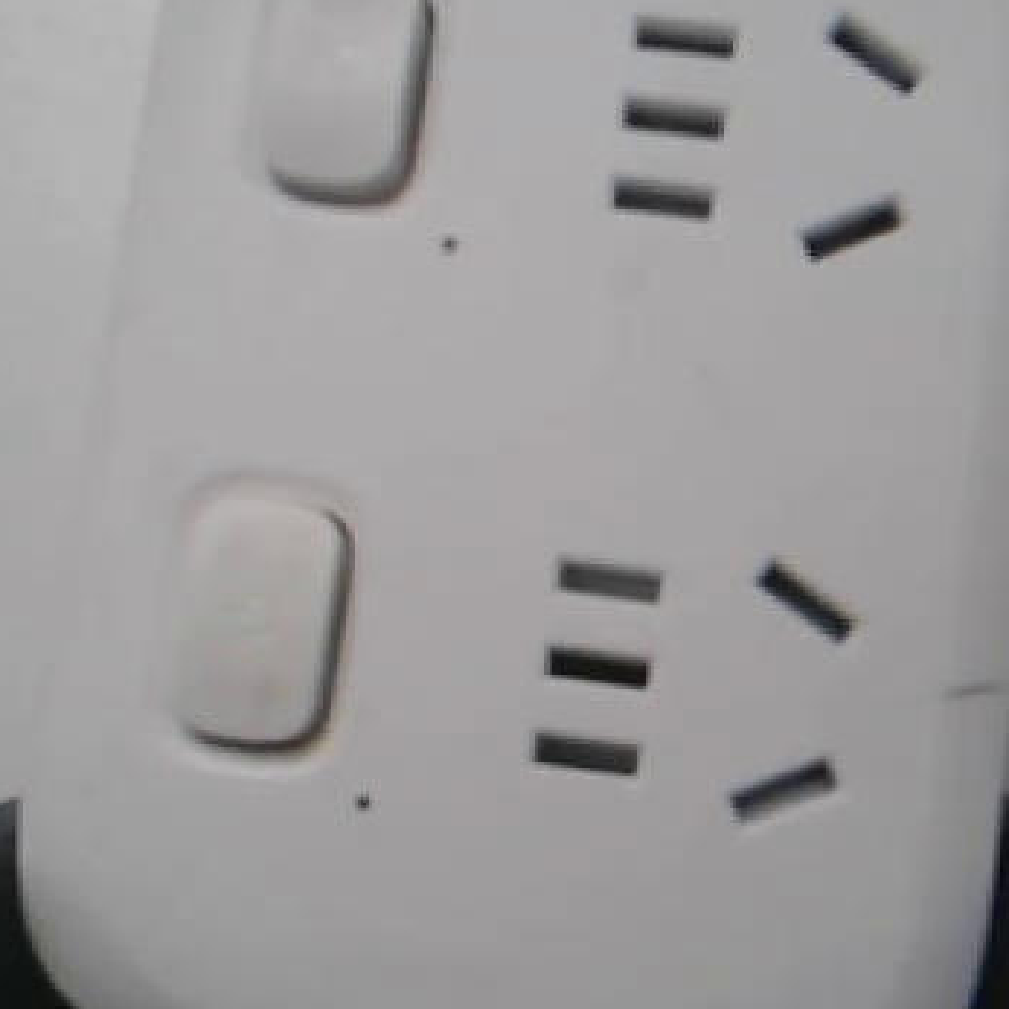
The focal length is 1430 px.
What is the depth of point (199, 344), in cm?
10.3
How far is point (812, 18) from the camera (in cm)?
10.6
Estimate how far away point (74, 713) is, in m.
0.100
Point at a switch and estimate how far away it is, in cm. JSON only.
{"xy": [338, 94], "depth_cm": 10.6}
